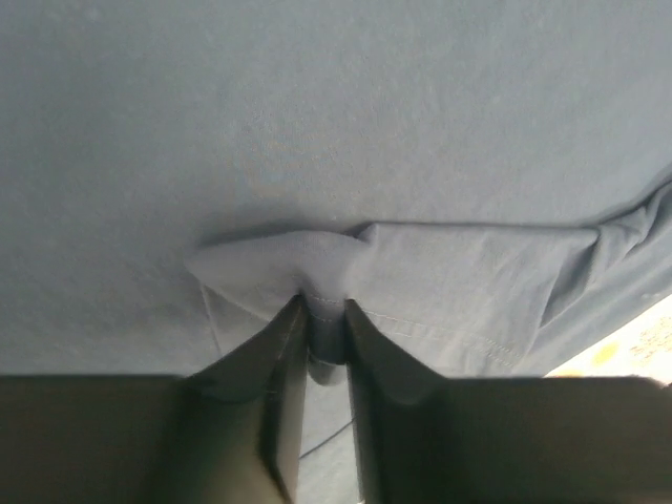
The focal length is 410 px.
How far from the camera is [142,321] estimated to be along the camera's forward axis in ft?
0.51

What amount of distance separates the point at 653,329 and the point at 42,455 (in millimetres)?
374

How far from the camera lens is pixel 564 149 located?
7.07 inches

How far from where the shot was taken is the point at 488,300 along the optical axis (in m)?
0.21

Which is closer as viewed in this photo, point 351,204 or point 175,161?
point 175,161

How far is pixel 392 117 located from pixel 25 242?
12.6cm

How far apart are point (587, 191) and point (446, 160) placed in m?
0.09

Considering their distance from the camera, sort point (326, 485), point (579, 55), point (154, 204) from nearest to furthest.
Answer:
point (154, 204) → point (579, 55) → point (326, 485)

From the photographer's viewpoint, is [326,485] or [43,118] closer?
[43,118]

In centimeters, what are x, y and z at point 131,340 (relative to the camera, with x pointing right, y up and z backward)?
(-7.5, -3.3, -15.7)

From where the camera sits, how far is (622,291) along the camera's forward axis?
0.23 meters

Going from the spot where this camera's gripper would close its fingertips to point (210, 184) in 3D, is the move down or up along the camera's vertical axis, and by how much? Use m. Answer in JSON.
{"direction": "up", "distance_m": 0.042}

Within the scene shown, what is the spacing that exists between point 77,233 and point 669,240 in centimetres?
27.8

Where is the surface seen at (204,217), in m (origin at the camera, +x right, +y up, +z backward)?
(-0.042, 0.013, -0.141)

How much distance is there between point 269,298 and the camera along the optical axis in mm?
151

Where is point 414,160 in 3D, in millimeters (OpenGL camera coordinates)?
(33, 37, -157)

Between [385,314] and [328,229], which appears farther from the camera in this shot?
[385,314]

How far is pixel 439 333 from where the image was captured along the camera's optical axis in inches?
8.50

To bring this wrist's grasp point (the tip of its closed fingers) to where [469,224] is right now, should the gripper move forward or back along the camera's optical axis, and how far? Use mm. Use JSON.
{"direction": "forward", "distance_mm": 35}

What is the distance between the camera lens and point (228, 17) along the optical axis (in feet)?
0.37

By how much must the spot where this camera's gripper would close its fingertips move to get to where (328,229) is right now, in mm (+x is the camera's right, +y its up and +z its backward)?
(2, 28, -11)

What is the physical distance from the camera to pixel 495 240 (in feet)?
0.62

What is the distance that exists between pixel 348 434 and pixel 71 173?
0.18 metres

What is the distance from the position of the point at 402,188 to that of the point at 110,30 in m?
0.11

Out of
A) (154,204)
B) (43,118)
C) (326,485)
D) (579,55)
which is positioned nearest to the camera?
(43,118)

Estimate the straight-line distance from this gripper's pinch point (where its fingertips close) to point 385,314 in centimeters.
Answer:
5.4

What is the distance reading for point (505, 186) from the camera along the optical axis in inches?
7.05
